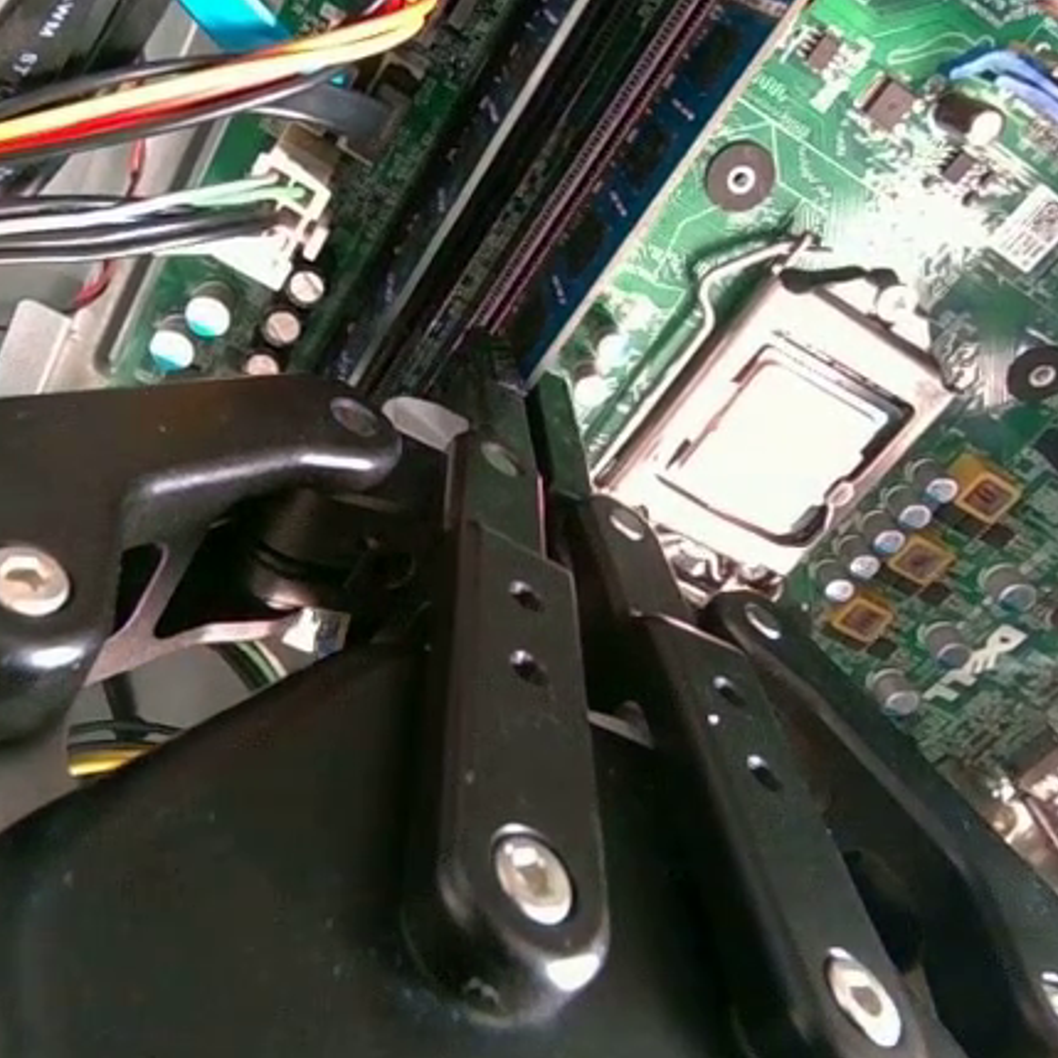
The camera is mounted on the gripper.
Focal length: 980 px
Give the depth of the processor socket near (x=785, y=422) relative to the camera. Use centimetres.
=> 18.7 cm
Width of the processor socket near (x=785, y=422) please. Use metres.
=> 0.055 m
